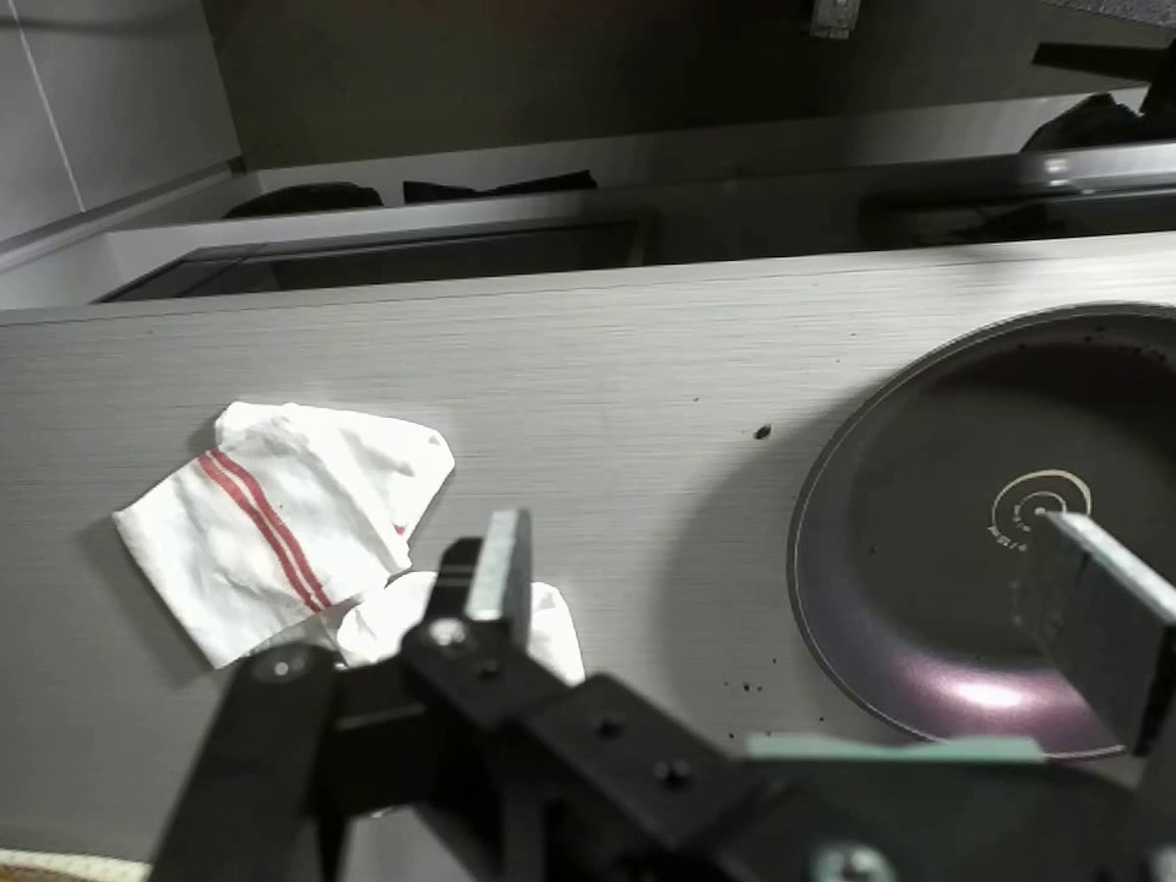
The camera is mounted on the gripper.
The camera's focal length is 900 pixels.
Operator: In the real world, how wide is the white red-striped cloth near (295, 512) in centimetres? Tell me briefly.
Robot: Looks like 15.9 centimeters.
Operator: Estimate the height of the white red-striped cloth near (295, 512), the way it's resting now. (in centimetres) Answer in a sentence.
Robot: It stands 3.8 centimeters high.
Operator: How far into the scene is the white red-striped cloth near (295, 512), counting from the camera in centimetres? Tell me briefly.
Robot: Depth: 63.5 centimeters.
